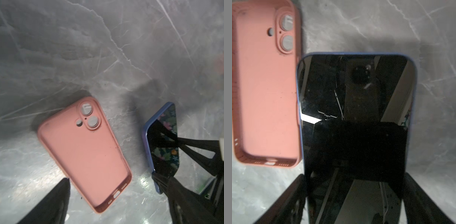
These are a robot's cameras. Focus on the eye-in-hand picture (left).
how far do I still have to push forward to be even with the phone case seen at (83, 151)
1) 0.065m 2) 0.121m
1
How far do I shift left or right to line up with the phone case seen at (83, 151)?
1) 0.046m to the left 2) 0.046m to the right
1
